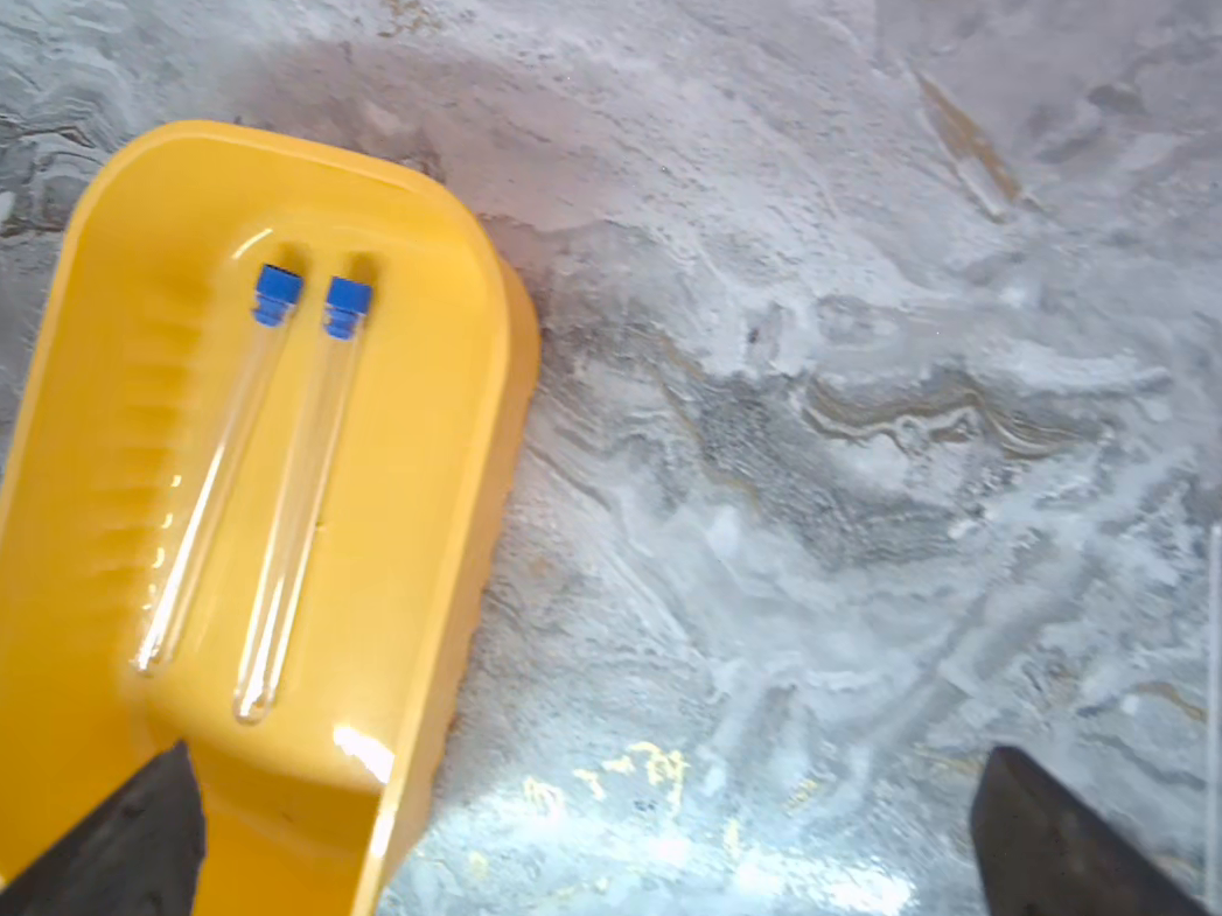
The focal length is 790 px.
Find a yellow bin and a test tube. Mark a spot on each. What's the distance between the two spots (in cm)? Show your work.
Yellow bin: at (213, 204), depth: about 29.3 cm
Test tube: at (274, 282), depth: about 29.9 cm
Offset in the image plane: about 3.4 cm
Depth offset = 29.9 - 29.3 = 0.6 cm
Distance = sqrt(offset in the image plane^2 + depth offset^2) = sqrt(3.4^2 + 0.6^2) = 3.5 cm
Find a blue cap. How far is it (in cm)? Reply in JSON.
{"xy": [344, 296], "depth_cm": 29.1}
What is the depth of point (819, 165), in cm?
26.2
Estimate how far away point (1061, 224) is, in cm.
24.1
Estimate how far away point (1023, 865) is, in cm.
8.8
